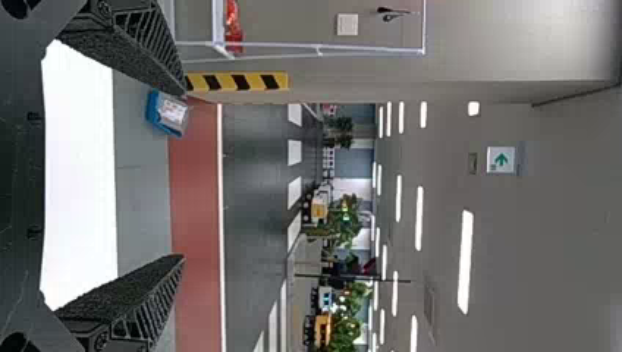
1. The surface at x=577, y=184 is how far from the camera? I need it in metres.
2.08 m.
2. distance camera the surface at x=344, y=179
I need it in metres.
13.77 m.
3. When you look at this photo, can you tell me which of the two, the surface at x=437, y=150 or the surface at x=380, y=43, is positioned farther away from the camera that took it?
The surface at x=437, y=150.
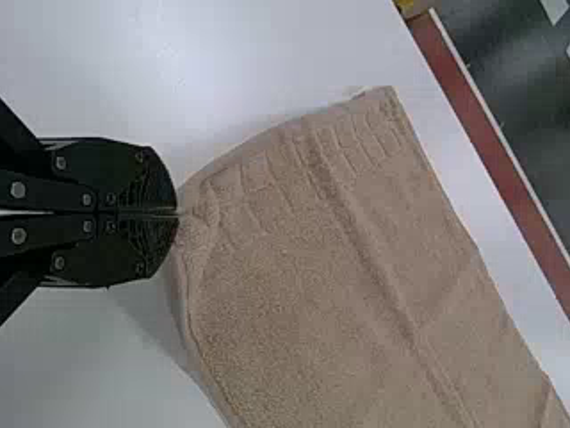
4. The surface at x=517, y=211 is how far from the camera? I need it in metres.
2.56 m.
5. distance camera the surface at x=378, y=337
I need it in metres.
0.32 m.
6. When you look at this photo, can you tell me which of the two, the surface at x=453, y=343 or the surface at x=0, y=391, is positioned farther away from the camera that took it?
The surface at x=453, y=343.
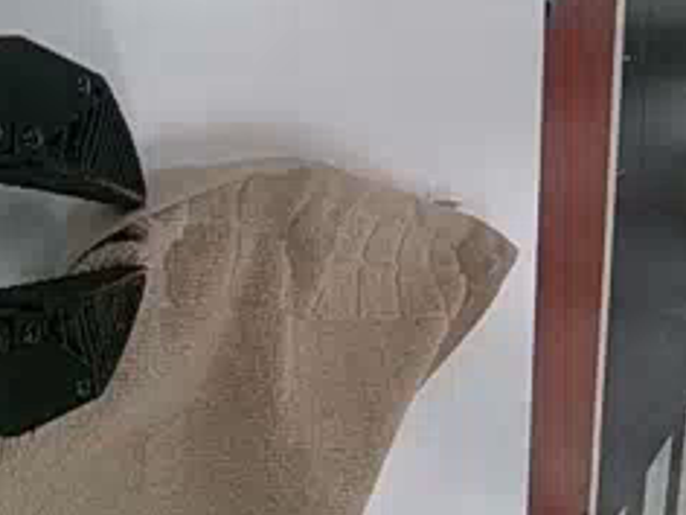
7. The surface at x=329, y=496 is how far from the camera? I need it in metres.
0.31 m.
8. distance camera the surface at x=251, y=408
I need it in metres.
0.28 m.
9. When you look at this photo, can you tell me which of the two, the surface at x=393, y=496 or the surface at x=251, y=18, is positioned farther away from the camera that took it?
The surface at x=393, y=496.
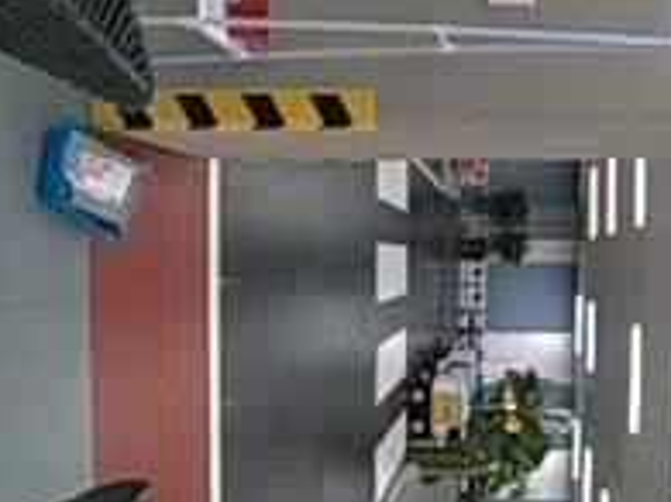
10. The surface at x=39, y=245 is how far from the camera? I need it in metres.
1.99 m.
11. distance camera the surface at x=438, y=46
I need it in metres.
1.94 m.
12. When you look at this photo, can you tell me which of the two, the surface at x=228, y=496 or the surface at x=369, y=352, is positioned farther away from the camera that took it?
The surface at x=369, y=352.
